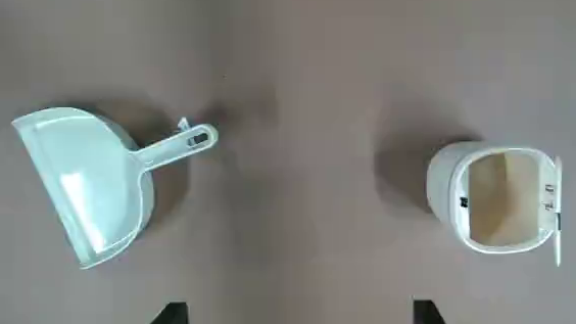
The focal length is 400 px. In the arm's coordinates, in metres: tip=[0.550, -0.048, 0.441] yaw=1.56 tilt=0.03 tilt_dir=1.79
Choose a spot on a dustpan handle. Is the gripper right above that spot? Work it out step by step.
Dustpan handle: at (196, 139)
Going straight down, the gripper lands at: (312, 171)
Error right in the image ≈ -0.150 m
Error up in the image ≈ 0.051 m
Image right, in the arm's axes = (cos(yaw), sin(yaw)) = (cos(1.56), sin(1.56)) = (0.011, 1.000)
Image up, in the arm's axes = (-sin(yaw), cos(yaw)) = (-1.000, 0.011)
Move = error right × image right + error up × image up = -0.150 × (0.011, 1.000) + 0.051 × (-1.000, 0.011) = (-0.053, -0.149) m
New position = tip + move = (0.550, -0.048) + (-0.053, -0.149) = (0.497, -0.197) m
Distance to move = √((-0.053)² + (-0.149)²) = 0.158 m
Lined up (within 0.02 m)? 0.158 ≥ 0.02, so no
